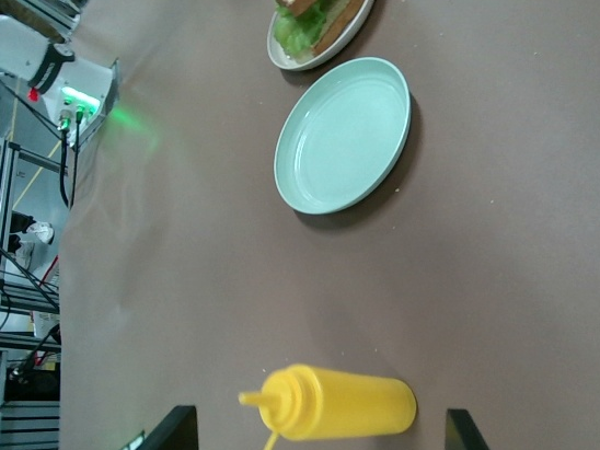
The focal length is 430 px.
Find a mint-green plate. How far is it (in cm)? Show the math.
Position in the image: (342, 135)
Edges: (295, 209), (392, 63)
Size in the image = sqrt((392 - 295)^2 + (209 - 63)^2) = 175 px
Actual size ≈ 19.7 cm
Distance from the camera = focal length * actual size / size in the image = 430 * 19.7 / 175 = 48.4 cm
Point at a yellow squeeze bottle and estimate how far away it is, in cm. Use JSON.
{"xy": [341, 403], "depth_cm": 27.9}
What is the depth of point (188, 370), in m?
0.580
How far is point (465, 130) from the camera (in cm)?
42.1
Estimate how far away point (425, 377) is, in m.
0.375
